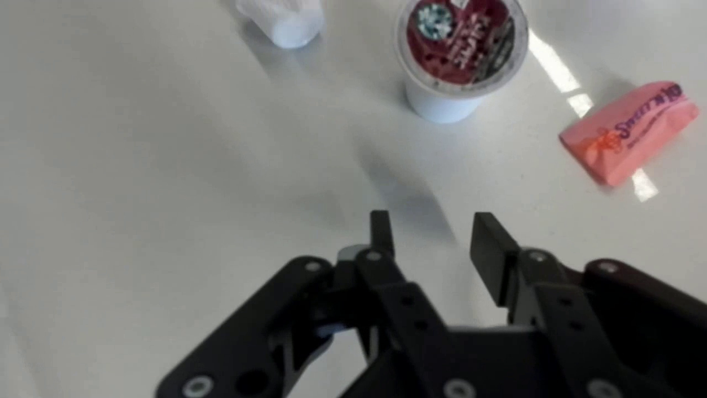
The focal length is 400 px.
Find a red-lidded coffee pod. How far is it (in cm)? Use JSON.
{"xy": [460, 55], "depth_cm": 15.5}
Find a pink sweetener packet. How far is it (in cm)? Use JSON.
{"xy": [629, 133], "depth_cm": 17.9}
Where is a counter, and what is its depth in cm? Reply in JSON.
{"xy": [166, 166], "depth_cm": 20.3}
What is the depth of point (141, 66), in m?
0.213
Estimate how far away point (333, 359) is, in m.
0.182
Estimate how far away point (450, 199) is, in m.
0.189
